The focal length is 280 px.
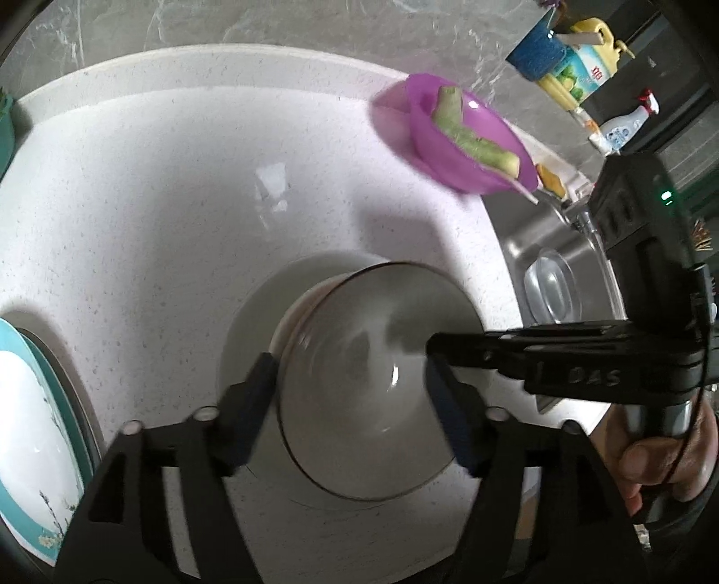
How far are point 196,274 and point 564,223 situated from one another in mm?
992

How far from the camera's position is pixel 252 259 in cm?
22.3

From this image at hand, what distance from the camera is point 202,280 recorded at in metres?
0.199

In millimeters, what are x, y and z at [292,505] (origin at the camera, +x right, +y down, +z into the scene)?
(-50, 166, 162)

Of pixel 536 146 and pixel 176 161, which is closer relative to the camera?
pixel 176 161

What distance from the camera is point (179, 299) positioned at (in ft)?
0.609

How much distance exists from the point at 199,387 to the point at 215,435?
13.3 centimetres

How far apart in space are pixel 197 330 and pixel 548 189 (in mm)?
881

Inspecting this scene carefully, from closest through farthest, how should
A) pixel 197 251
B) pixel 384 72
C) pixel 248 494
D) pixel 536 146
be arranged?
pixel 248 494 → pixel 197 251 → pixel 384 72 → pixel 536 146

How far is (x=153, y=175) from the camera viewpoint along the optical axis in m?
0.209

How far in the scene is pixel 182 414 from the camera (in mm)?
158

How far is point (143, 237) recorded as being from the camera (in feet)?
0.615

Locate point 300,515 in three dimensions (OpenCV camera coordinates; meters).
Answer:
(-0.044, 0.175, 0.160)

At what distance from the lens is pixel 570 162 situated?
0.656 metres

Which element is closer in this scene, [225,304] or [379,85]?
[225,304]

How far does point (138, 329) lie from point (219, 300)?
7.4 centimetres

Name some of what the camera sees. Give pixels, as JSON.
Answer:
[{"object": "white bowl", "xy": [359, 382]}, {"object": "glass lid", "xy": [552, 292]}, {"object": "teal-rimmed plate", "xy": [35, 426]}]

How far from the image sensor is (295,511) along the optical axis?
160 mm
